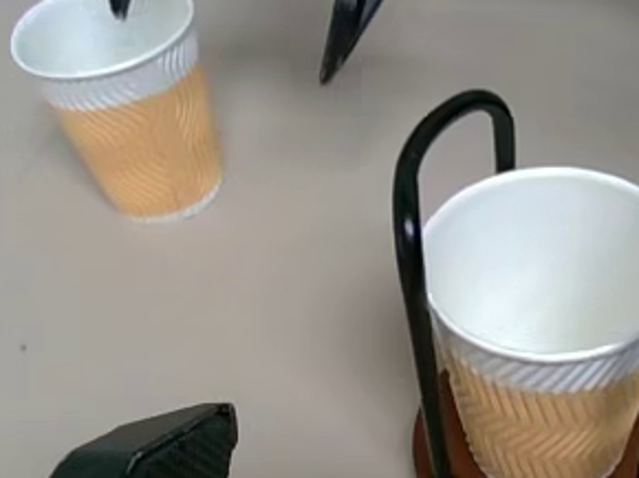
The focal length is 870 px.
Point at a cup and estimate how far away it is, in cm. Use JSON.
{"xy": [120, 78], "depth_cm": 32.6}
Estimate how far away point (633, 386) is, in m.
0.23
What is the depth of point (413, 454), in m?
0.31
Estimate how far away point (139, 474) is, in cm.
7.6
